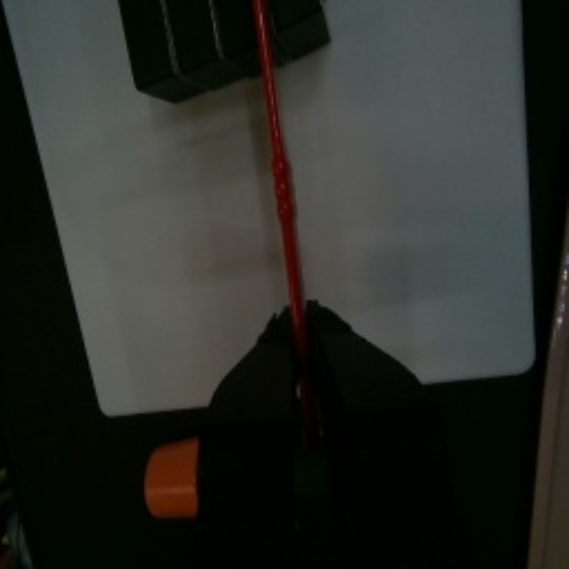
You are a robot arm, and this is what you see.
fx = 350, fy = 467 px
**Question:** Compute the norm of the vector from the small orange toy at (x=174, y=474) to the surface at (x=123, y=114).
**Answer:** About 17 centimeters.

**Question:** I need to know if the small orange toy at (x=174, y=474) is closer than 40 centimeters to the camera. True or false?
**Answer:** True.

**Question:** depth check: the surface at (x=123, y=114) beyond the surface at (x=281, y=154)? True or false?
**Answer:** True.

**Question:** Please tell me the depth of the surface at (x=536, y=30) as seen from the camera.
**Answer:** About 15 centimeters.

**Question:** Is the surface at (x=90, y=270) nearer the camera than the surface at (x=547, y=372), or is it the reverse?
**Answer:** The surface at (x=547, y=372).

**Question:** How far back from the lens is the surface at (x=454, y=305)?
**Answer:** About 18 centimeters.

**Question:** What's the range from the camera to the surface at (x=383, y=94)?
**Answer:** About 17 centimeters.

